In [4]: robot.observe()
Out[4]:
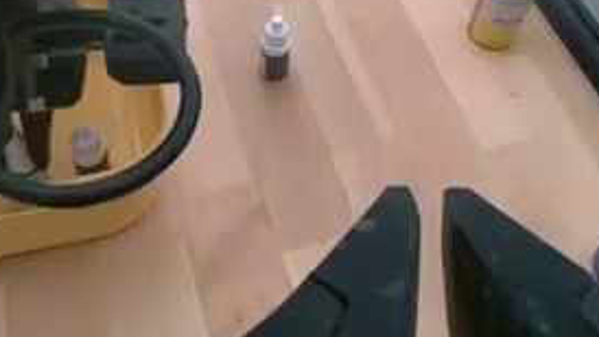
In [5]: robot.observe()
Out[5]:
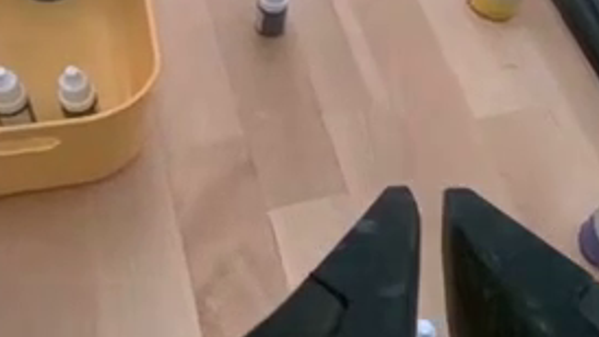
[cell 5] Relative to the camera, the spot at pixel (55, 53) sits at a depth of 423 millimetres.
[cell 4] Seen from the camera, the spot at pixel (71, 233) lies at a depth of 367 millimetres.
